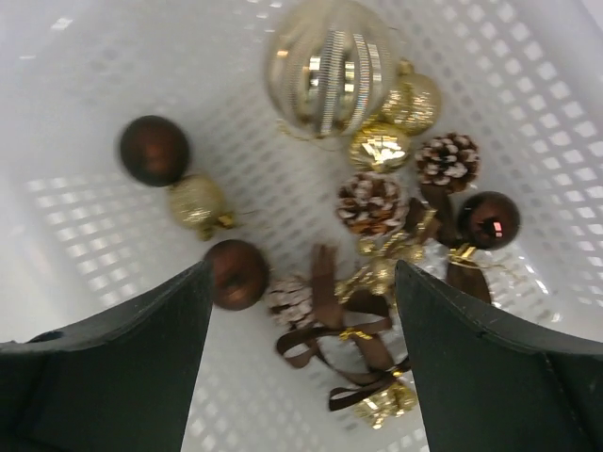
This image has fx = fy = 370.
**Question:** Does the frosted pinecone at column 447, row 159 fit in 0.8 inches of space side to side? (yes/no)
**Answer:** No

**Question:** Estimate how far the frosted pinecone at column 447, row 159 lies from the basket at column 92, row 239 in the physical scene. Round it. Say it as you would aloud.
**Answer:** Eight inches

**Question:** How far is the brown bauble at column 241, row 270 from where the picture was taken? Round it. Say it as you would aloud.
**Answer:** Nine inches

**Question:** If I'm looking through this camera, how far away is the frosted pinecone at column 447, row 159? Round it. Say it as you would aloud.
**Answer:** Eight inches

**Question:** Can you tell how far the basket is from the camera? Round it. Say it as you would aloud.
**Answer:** Eight inches

